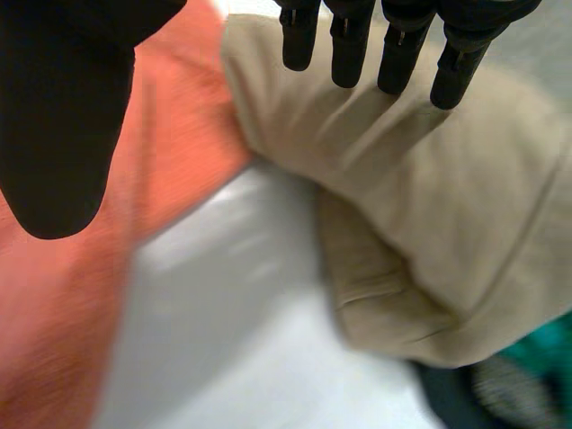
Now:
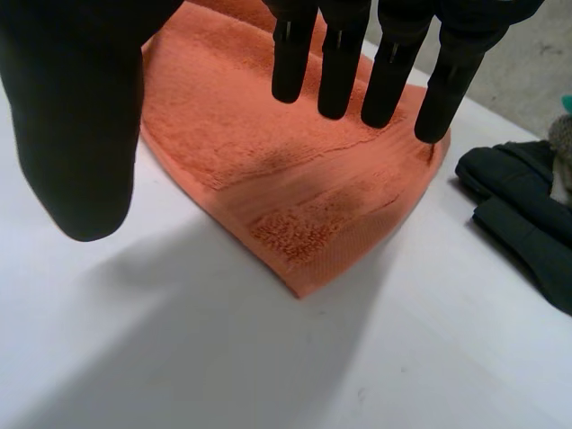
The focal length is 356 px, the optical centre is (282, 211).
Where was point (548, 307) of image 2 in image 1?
[418, 412]
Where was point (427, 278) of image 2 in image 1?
[331, 363]
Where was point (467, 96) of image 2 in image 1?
[473, 188]
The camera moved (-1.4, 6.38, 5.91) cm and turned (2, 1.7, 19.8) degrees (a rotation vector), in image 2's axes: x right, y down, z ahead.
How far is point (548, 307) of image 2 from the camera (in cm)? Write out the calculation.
In image 1: (418, 412)
Lens distortion: small
With the camera's turn undone = (418, 412) rotated by (-2, -1.7, -19.8) degrees = (471, 369)
Shift in x = 471 - 548 = -77 px
Pixels from centre = 471 - 282 = 189 px
Depth = (focal length · move right - pixels from centre · move ahead) / shift = (356 · (-1.4) - 189 · 5.91) / (-77) = (-498.4 - 1116.99) / (-77) = -1615.39 / (-77) = 21.0 cm
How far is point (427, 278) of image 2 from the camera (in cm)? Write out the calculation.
In image 1: (331, 363)
Lens distortion: small
With the camera's turn undone = (331, 363) rotated by (-2, -1.7, -19.8) degrees = (372, 353)
Shift in y = 353 - 278 = 75 px
Pixels from centre = 353 - 211 = 142 px
Depth = (focal length · move down - pixels from centre · move ahead) / shift = (356 · 6.38 - 142 · 5.91) / 75 = (2271.28 - 839.22) / 75 = 1432.06 / 75 = 19.1 cm
